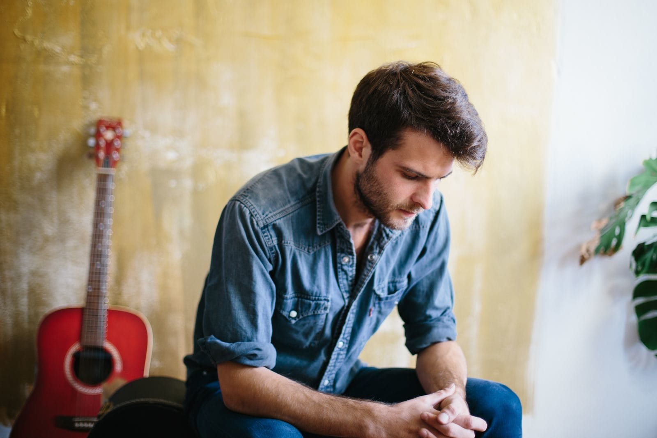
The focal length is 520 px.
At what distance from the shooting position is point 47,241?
6.20ft

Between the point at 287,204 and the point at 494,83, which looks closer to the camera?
the point at 287,204

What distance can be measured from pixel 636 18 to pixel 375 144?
1490 mm

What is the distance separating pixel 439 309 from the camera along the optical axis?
1.43 m

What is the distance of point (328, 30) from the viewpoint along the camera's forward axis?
1.92 meters

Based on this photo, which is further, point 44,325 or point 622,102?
point 622,102

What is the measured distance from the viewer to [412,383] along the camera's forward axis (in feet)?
4.42

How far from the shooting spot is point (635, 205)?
5.84 feet

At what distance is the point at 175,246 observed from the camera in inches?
75.8

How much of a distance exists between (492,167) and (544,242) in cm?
38

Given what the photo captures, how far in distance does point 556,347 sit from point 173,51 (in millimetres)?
1893

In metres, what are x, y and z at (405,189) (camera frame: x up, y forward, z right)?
(0.07, 1.18, 0.18)

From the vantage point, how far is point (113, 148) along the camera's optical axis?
1.79 m

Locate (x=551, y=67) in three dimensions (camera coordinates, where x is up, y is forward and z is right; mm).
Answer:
(588, 2002, 864)

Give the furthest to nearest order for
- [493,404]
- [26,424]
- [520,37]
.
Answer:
[520,37], [26,424], [493,404]

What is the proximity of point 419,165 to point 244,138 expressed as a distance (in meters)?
0.95

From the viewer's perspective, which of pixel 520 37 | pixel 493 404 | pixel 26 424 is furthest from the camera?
pixel 520 37

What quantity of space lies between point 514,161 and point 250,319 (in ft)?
4.48

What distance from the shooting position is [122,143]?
1856 mm

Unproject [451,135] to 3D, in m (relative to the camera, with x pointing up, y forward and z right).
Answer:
(0.18, 1.11, 0.26)

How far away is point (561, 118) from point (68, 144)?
6.09ft

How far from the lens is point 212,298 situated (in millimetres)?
1139

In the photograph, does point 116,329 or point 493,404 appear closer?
point 493,404
